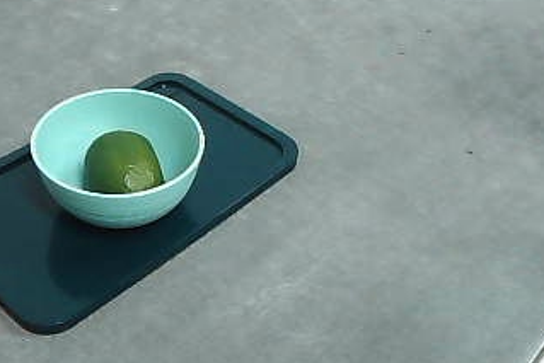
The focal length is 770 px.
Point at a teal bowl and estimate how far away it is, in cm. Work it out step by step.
Location: (62, 137)
Edges: (33, 158), (200, 158)
Size in pixels = 200 - 33 = 167 px
True size: about 11.6 cm
Depth = focal length * true size / size in pixels = 770 * 11.6 / 167 = 53.5 cm
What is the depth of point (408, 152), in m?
0.628
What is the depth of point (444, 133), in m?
0.647
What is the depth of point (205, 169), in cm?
60.5
